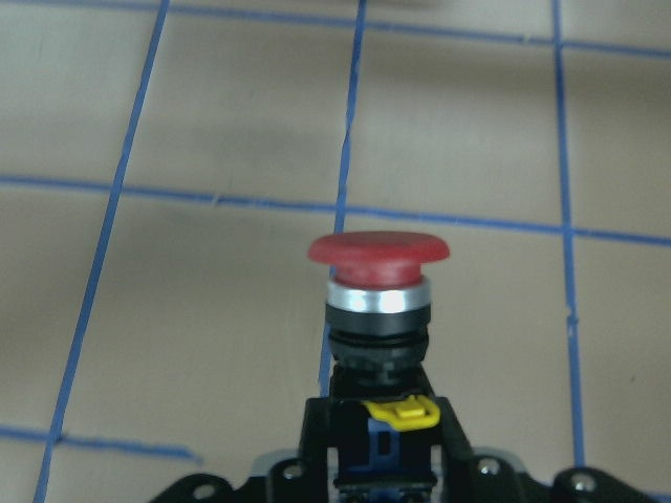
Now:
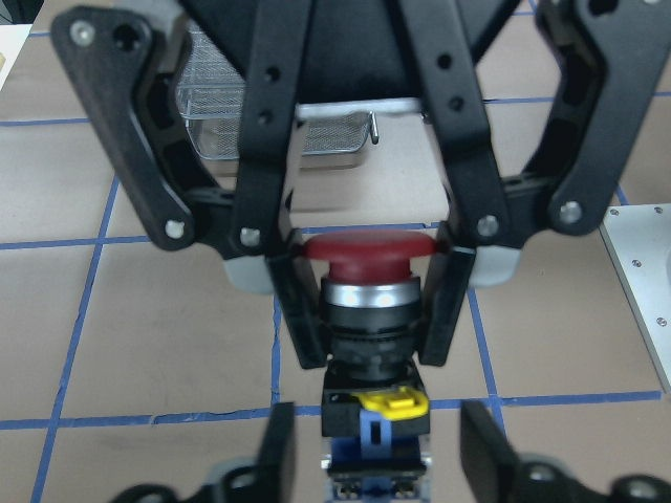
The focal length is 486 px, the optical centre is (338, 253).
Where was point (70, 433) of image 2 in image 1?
[132, 203]
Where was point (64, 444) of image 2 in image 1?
[126, 214]
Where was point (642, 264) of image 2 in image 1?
out of view
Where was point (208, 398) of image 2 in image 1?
[274, 187]
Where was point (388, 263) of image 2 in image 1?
moved
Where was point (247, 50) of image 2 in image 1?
moved
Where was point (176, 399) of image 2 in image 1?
[241, 184]
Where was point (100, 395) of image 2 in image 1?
[162, 169]
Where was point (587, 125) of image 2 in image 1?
moved
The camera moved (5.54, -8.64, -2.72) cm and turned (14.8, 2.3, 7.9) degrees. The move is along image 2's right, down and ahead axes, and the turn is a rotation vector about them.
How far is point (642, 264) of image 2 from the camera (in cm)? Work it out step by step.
Same point in image 1: out of view, so can't triangulate
Estimated depth: about 61.4 cm
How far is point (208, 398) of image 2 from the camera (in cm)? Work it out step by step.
Same point in image 1: (274, 187)
Lens distortion: small
Without the rotation = (274, 187) rotated by (-14.8, -2.3, -7.9) degrees = (254, 324)
Disparity in y = 324 - 398 = -74 px
Pixels from centre = 324 - 253 = 71 px
Depth = (focal length * move down - pixels from centre * move ahead) / disparity = (486 * (-8.64) - 71 * (-2.72)) / (-74) = (-4199.04 - (-193.12)) / (-74) = -4005.92 / (-74) = 54.1 cm
